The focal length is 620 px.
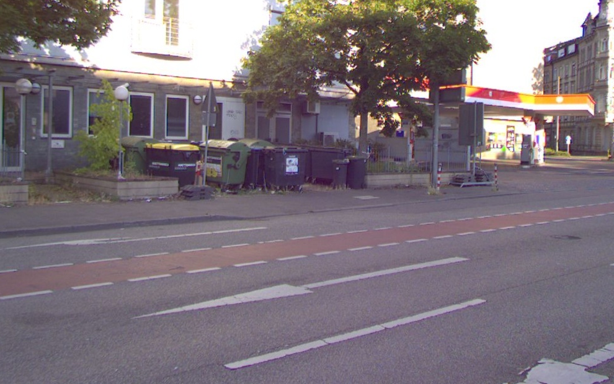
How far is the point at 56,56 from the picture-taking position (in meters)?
19.5

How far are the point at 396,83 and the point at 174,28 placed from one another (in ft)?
30.1

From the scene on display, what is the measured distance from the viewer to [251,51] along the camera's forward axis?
20.4 metres

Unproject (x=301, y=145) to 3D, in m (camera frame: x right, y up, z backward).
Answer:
(-0.22, 1.61, -21.86)

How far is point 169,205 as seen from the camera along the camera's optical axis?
46.9 ft

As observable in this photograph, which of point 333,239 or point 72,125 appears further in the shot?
point 72,125

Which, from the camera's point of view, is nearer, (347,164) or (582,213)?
(582,213)

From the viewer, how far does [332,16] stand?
1847cm

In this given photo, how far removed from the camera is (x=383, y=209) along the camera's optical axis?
1545 cm

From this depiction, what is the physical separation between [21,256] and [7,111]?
12.2 m

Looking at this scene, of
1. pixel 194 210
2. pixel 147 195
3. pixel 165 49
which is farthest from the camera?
pixel 165 49

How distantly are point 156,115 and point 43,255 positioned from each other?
14.3 meters

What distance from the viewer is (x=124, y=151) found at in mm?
16822

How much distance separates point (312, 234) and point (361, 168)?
9.89m

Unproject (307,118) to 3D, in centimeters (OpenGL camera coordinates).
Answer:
(1, 321, -2757)

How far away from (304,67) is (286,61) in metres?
0.63

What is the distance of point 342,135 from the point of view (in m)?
26.1

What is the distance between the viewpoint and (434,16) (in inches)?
816

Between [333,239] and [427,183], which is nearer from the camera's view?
[333,239]

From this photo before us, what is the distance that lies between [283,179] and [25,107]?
8495mm

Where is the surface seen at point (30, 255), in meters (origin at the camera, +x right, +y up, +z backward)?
(-3.82, -0.84, -8.47)

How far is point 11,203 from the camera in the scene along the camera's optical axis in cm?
1335

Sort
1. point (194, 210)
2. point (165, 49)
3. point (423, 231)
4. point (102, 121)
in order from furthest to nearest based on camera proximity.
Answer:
point (165, 49) > point (102, 121) > point (194, 210) > point (423, 231)
